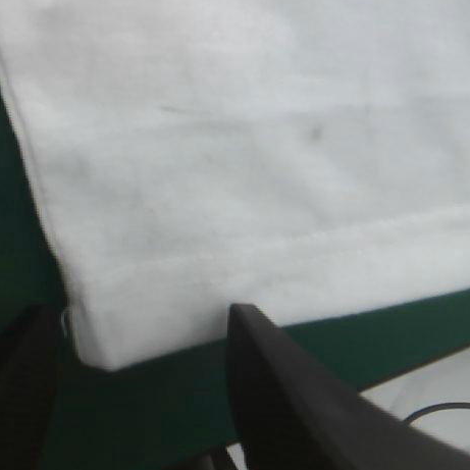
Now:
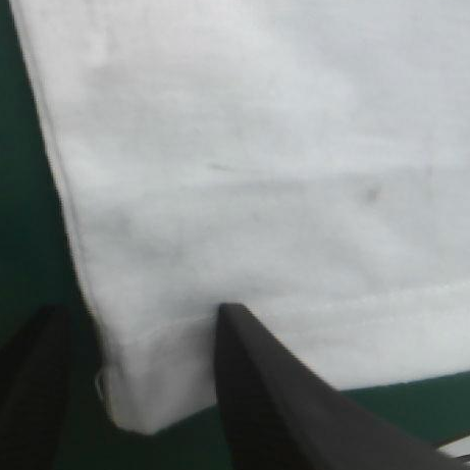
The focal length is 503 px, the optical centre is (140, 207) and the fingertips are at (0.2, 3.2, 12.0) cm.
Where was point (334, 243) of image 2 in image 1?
[283, 181]
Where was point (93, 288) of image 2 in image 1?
[54, 228]
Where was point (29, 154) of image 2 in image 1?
out of view
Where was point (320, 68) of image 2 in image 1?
[261, 10]
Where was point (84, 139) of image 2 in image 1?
[37, 81]
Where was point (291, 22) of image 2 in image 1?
out of view
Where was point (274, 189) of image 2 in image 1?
[224, 130]
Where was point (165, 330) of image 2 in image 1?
[128, 271]
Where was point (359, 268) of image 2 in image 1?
[308, 206]
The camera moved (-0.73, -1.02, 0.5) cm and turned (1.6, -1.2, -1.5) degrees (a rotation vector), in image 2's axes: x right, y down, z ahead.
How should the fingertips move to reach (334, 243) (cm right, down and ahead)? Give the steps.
Same point in image 1: (283, 181)
Lens distortion: small
Corrected for the turn = (283, 181) rotated by (-1.6, 1.2, 1.5) degrees = (295, 199)
Parallax in y = 199 - 243 = -44 px
Pixels from centre = 199 - 207 = -8 px
Depth = (focal length * move down - pixels from centre * move ahead) / parallax = (503 * (-1.02) - (-8) * 0.5) / (-44) = (-513.06 - (-4)) / (-44) = -509.06 / (-44) = 11.6 cm
Right of the camera = (x - centre x) * depth / focal length = (334 - 140) * 11.6 / 503 = 4.5 cm
Down from the camera = (y - centre y) * depth / focal length = (243 - 207) * 11.6 / 503 = 0.8 cm
From the fingertips = (right, down, depth) - fingertips = (4.5, 0.8, 11.6) - (0.2, 3.2, 12.0) = (4.3, -2.4, -0.4) cm
Would the fingertips close on that exact spot? no
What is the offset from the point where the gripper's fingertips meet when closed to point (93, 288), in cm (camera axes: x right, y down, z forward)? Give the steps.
Same point in image 1: (54, 228)
Lens distortion: small
Corrected for the turn = (54, 228) rotated by (-1.6, 1.2, 1.5) degrees = (64, 240)
Parallax in y = 240 - 288 = -48 px
Pixels from centre = 240 - 207 = 33 px
Depth = (focal length * move down - pixels from centre * move ahead) / parallax = (503 * (-1.02) - 33 * 0.5) / (-48) = (-513.06 - 16.5) / (-48) = -529.56 / (-48) = 11.0 cm
Right of the camera = (x - centre x) * depth / focal length = (93 - 140) * 11.0 / 503 = -1.0 cm
Down from the camera = (y - centre y) * depth / focal length = (288 - 207) * 11.0 / 503 = 1.8 cm
From the fingertips = (right, down, depth) - fingertips = (-1.0, 1.8, 11.0) - (0.2, 3.2, 12.0) = (-1.2, -1.4, -1.0) cm
Would the fingertips close on that exact spot? maybe
